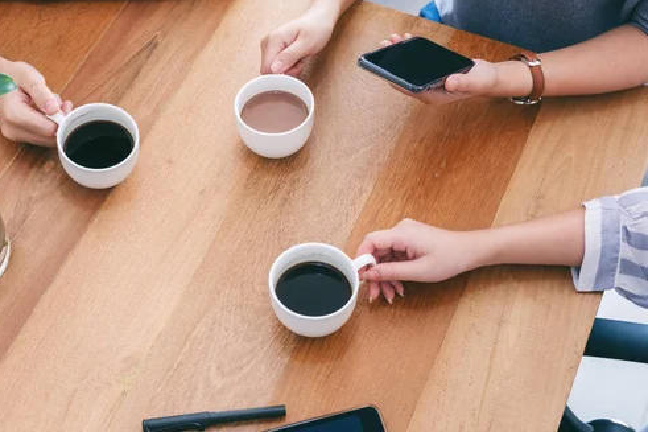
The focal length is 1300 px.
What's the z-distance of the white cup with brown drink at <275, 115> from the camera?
1.394 m.
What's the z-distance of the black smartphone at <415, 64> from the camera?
1.387 m.
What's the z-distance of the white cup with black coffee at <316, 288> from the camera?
1.271 m.
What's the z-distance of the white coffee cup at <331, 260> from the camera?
1.278 m.
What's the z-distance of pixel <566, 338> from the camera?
1.258 m.
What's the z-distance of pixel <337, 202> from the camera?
1.347 m.
